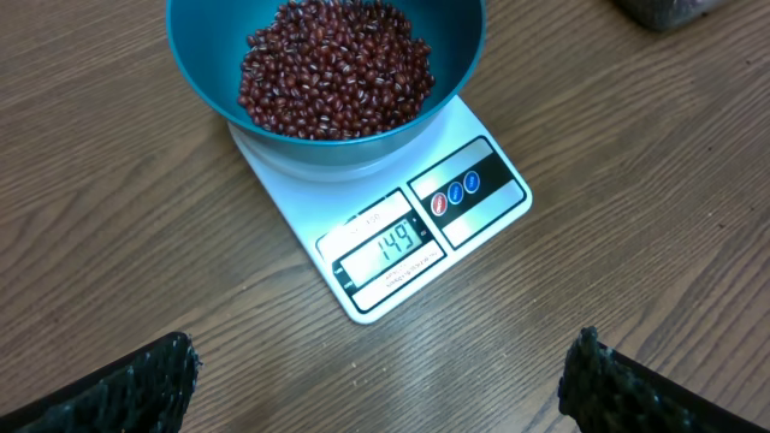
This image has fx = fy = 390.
Input: Take the bowl near (209,24) as the reference point: in the frame, is the display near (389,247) up or down from it?
Output: down
Input: Keeping the scale near (389,217) where it is, which way must the bowl near (209,24) be moved to reach it, right or left?
Output: right
Input: I'm curious, is the display narrower than 2 inches? True or false?
Output: true
Input: To get to the bowl near (209,24), what vertical direction in the photo does the scale near (389,217) need to move in?
Output: up
Input: Toward which side of the frame must the display be moved to get to the bowl near (209,24)? Say left or right.
Output: left
